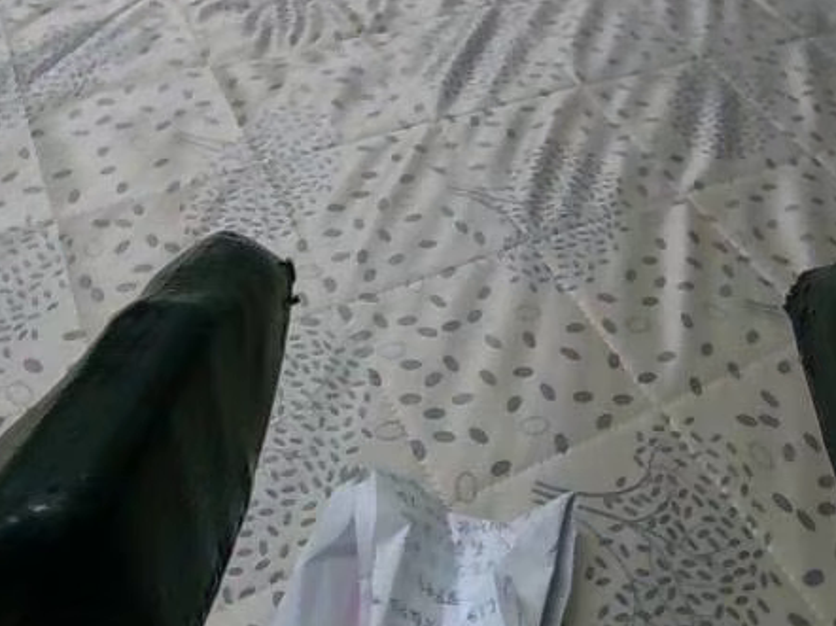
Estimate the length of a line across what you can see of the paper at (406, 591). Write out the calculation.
True size ≈ 8.4 cm
Edge pixels: (292, 577), (562, 612)
Size in the image = √((562 − 292)² + (612 − 577)²) = 272 px
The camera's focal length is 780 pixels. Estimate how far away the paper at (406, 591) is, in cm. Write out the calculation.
Distance from the camera = focal length × true size ÷ size in the image = 780 × 8.4 ÷ 272 = 24.1 cm
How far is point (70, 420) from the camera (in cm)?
6.1
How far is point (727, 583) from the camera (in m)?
0.267
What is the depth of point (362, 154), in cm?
39.4
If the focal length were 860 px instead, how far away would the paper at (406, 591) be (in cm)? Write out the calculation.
Distance from the camera = focal length × true size ÷ size in the image = 860 × 8.4 ÷ 272 = 26.6 cm
